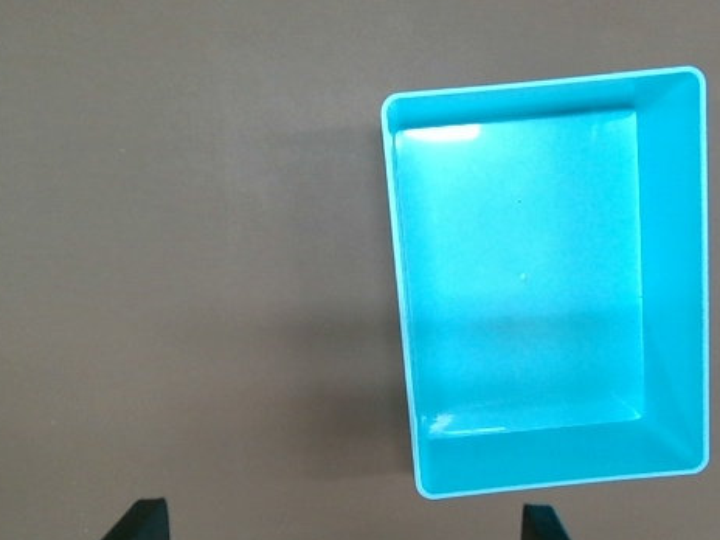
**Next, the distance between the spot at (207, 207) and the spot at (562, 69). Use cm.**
I'd say 34.3 cm.

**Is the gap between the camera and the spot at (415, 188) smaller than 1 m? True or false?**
True

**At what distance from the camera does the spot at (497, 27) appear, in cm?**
53.3 cm from the camera.

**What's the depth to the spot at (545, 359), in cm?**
Looks like 56.1 cm.

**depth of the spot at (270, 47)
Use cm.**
It's about 54.3 cm away.

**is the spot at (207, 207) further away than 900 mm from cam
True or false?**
False

